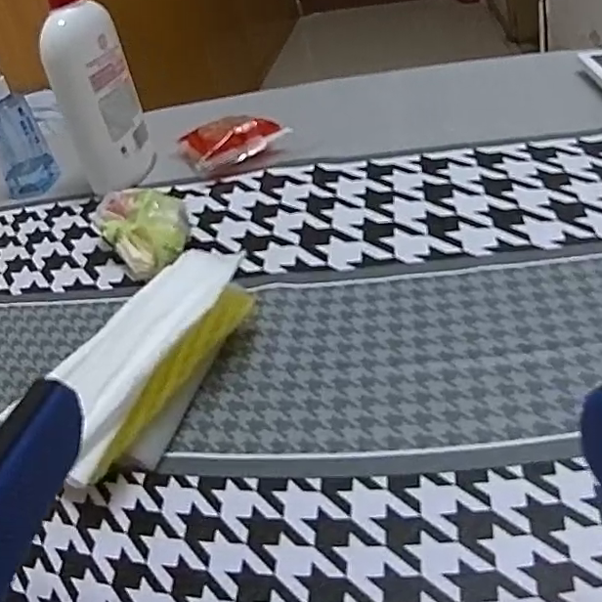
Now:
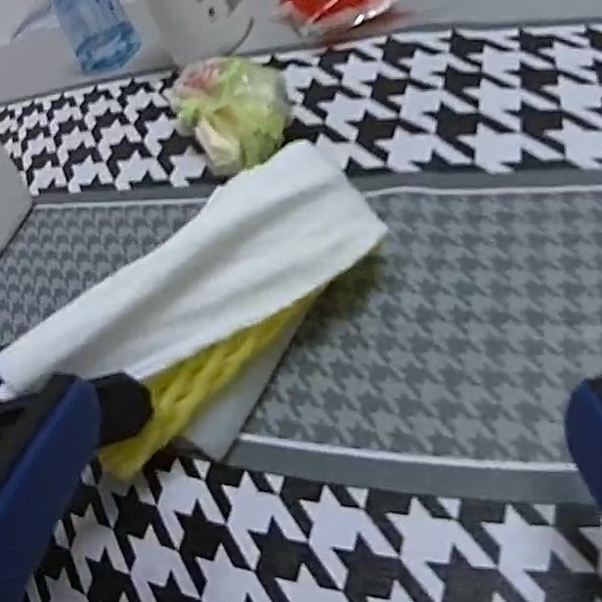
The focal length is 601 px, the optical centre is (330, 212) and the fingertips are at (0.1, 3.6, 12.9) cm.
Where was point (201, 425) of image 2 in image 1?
[138, 444]
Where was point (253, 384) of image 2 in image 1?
[172, 420]
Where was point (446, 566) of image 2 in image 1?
[315, 520]
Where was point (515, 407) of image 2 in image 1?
[356, 419]
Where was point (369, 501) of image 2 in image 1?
[260, 485]
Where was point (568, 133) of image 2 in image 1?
[397, 238]
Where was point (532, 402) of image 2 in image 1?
[367, 415]
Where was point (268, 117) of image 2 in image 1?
[173, 235]
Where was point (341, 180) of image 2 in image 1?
[231, 278]
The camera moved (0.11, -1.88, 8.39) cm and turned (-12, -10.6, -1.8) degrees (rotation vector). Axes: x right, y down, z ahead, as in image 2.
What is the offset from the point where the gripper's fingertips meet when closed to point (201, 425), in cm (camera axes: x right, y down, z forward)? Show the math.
In image 1: (138, 444)
Lens distortion: too large to triangulate
Depth by eye ≈ 16.4 cm
Right of the camera ≈ -3.8 cm
Down from the camera ≈ 6.2 cm
Offset = (right, down, depth) - fingertips = (-3.8, 6.2, 16.4) - (0.1, 3.6, 12.9) = (-3.9, 2.6, 3.5) cm
Would closing now pinch that exact spot? no
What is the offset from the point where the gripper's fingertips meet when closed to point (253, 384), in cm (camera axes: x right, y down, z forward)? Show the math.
In image 1: (172, 420)
Lens distortion: too large to triangulate
Depth by eye ≈ 17.5 cm
Right of the camera ≈ -2.3 cm
Down from the camera ≈ 5.2 cm
Offset = (right, down, depth) - fingertips = (-2.3, 5.2, 17.5) - (0.1, 3.6, 12.9) = (-2.4, 1.6, 4.6) cm
Would closing now pinch that exact spot? no
